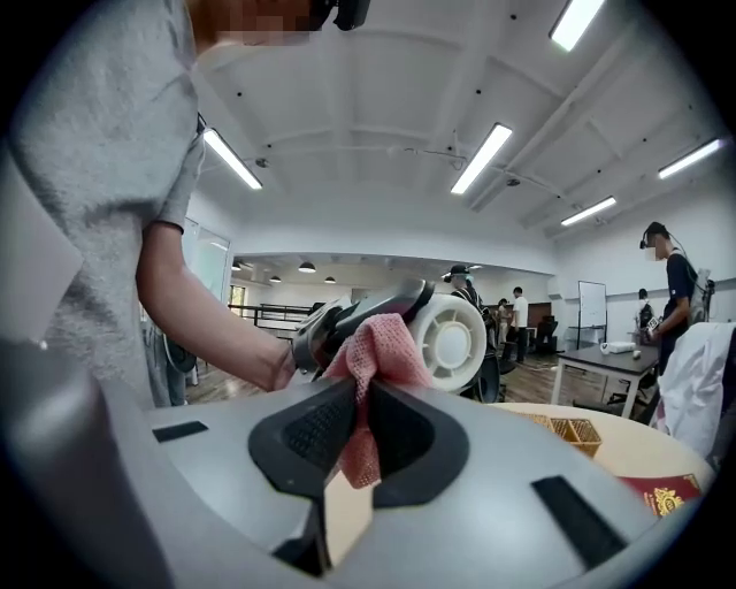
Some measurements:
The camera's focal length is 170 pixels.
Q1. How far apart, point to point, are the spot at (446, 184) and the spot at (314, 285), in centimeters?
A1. ~418.2 cm

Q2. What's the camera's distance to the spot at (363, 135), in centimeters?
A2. ~223.7 cm

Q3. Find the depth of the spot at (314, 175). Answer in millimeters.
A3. ~3134 mm

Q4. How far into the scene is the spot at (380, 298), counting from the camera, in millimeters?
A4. ~123 mm

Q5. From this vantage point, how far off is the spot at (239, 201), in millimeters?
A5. ~3312 mm

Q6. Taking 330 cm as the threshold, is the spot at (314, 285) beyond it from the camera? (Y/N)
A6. Y

